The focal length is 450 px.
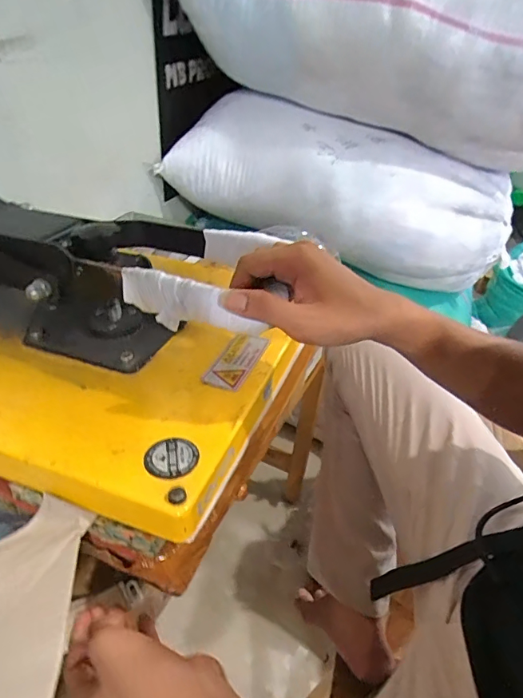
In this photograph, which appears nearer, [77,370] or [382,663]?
[77,370]

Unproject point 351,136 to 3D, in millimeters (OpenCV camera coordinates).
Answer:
(220, -515, 1141)

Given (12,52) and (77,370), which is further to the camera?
(12,52)

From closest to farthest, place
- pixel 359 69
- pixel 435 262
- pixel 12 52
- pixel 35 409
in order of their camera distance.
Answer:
pixel 35 409 < pixel 12 52 < pixel 359 69 < pixel 435 262

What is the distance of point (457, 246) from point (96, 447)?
3.418 ft

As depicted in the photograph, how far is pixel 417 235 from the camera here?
1134 mm

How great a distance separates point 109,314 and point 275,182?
0.80m

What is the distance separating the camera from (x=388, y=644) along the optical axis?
584 millimetres

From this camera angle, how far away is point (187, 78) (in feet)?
4.22

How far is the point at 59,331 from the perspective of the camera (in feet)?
1.60

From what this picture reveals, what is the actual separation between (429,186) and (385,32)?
0.33 metres

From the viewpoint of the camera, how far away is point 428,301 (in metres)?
1.29

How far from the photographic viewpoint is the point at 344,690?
590mm

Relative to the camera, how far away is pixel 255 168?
3.887 feet

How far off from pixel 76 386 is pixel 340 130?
995 millimetres

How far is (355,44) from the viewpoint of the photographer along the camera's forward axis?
3.287 feet

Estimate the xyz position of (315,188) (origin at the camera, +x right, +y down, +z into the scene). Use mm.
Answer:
(134, -396, 1150)

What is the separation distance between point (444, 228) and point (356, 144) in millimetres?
295

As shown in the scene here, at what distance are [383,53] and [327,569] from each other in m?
1.01

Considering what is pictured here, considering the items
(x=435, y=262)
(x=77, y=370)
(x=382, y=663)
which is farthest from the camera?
(x=435, y=262)

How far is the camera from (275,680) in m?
1.00

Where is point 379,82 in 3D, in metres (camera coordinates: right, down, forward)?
(0.269, -0.604, 1.071)

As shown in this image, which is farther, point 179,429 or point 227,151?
point 227,151
